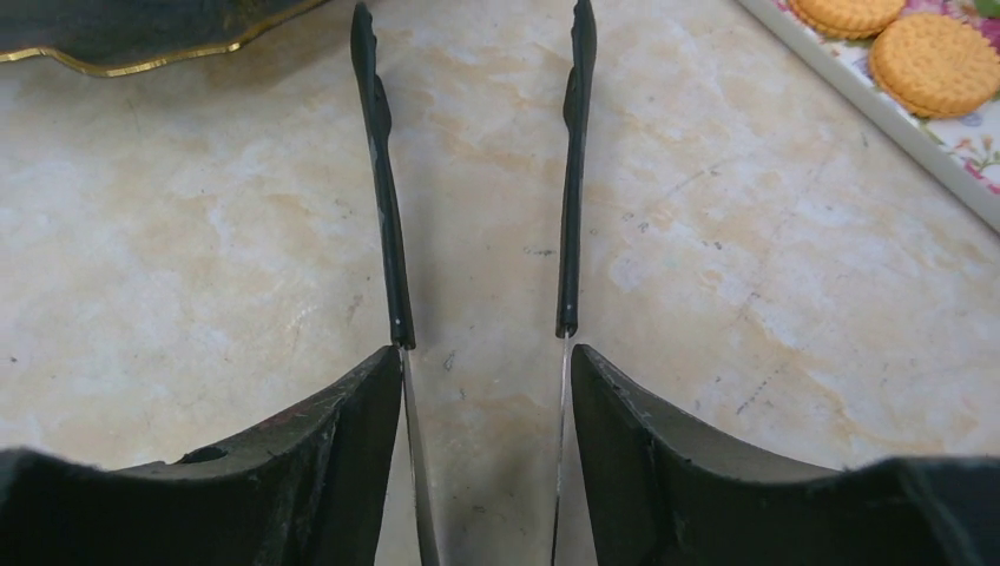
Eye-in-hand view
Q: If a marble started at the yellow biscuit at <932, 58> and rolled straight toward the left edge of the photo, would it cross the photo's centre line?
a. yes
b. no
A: a. yes
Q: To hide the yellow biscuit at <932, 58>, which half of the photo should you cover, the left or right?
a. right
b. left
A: a. right
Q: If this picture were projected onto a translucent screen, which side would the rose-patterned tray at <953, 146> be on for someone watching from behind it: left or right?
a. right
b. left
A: b. left
